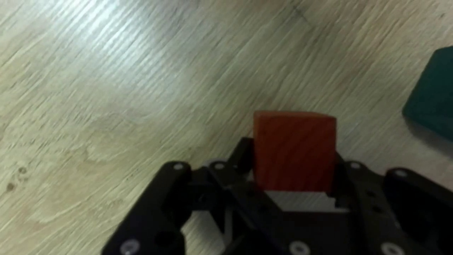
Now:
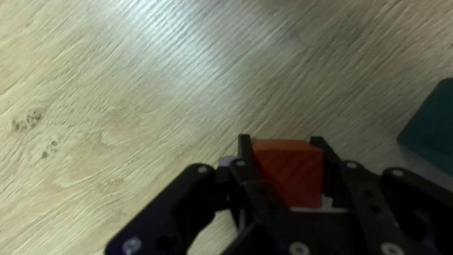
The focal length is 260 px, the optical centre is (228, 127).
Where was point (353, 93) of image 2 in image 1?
[361, 70]
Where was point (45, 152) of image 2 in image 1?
[11, 183]
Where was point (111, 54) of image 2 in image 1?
[88, 49]
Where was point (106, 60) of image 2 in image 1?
[82, 57]
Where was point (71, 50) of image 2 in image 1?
[30, 47]
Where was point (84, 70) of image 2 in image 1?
[53, 72]
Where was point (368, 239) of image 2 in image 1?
on the gripper
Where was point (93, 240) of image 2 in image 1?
out of view
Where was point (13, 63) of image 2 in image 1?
out of view
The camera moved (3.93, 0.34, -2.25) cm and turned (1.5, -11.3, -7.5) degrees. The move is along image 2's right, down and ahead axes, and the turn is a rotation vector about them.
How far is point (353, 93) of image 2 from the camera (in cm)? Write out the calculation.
In image 1: (361, 70)
Lens distortion: small
With the camera's turn undone = (361, 70) rotated by (-1.5, 11.3, 7.5) degrees = (440, 94)
Disparity in x = 440 - 353 = 87 px
Pixels from centre = 440 - 228 = 212 px
Depth = (focal length * move right - pixels from centre * move ahead) / disparity = (260 * 3.93 - 212 * (-2.25)) / 87 = (1021.8 - (-477)) / 87 = 1498.8 / 87 = 17.2 cm
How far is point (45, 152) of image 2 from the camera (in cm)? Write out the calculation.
In image 1: (11, 183)
Lens distortion: small
With the camera's turn undone = (11, 183) rotated by (-1.5, 11.3, 7.5) degrees = (81, 160)
Disparity in x = 81 - 45 = 36 px
Pixels from centre = 81 - 228 = -147 px
Depth = (focal length * move right - pixels from centre * move ahead) / disparity = (260 * 3.93 - (-147) * (-2.25)) / 36 = (1021.8 - 330.75) / 36 = 691.05 / 36 = 19.2 cm
